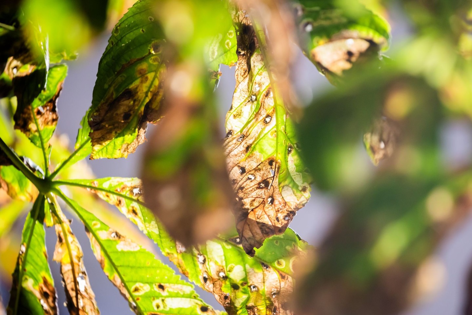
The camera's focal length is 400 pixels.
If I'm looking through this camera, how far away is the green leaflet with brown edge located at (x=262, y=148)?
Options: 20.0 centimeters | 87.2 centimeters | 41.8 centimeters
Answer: 20.0 centimeters
